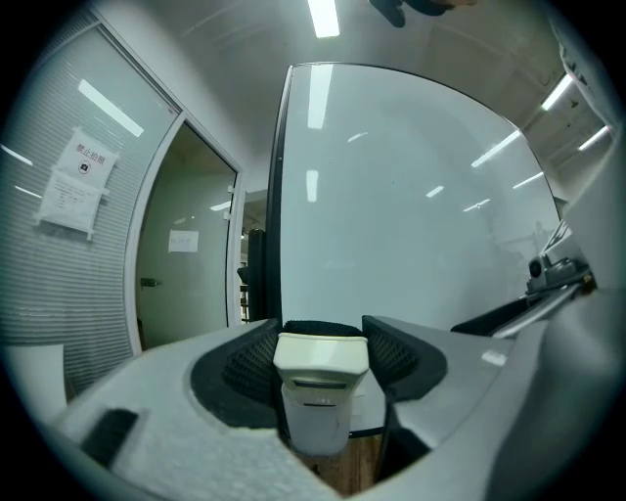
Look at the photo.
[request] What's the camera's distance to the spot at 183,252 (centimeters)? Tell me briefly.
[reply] The depth is 100.1 cm.
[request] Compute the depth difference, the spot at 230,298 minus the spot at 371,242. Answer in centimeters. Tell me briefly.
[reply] Roughly 115.9 cm.
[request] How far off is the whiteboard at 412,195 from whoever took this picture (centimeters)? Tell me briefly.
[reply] Roughly 18.8 cm from the viewpoint.
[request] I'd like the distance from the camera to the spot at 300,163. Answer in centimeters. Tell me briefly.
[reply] Around 20.4 cm.
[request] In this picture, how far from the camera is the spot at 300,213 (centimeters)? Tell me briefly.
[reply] Depth: 19.1 cm.
